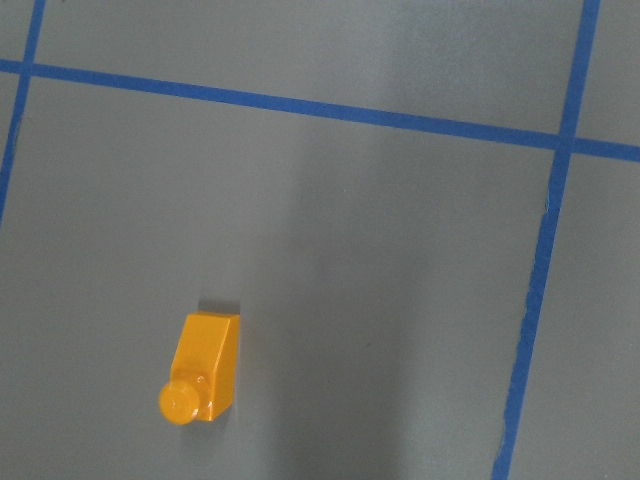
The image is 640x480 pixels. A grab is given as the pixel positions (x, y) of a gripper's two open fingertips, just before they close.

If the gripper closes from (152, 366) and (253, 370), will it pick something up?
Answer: Yes

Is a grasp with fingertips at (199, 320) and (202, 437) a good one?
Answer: No

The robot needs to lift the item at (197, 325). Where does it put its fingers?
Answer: [[165, 359], [240, 368]]

